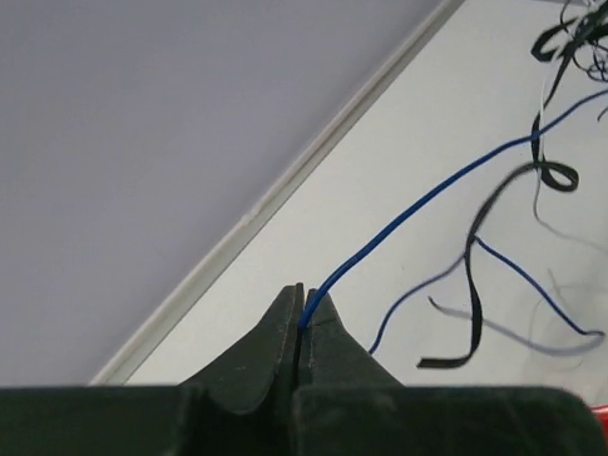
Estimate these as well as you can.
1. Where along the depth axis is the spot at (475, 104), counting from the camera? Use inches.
24.3 in
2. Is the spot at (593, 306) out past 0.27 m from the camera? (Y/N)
Y
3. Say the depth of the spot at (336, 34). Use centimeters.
64.9 cm
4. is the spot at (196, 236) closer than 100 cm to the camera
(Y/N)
Y
